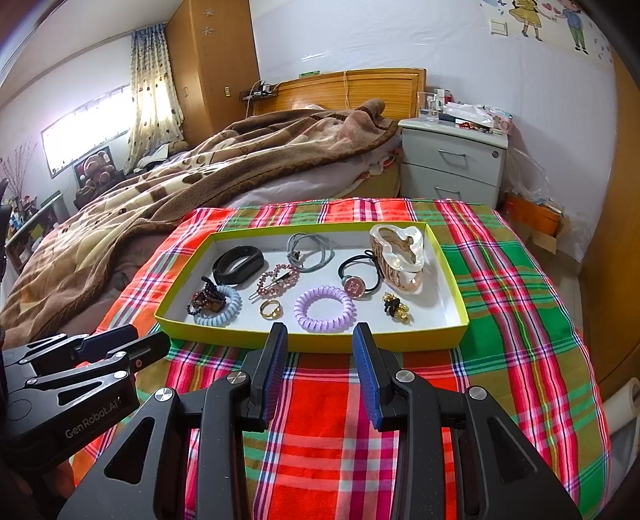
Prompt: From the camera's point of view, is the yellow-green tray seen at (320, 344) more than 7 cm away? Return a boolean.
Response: True

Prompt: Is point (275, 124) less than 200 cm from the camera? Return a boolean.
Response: True

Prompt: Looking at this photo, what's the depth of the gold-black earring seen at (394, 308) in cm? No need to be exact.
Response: 21

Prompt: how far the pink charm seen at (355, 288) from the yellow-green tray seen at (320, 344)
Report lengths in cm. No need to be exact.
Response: 7

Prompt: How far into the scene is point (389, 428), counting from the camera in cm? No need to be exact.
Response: 7

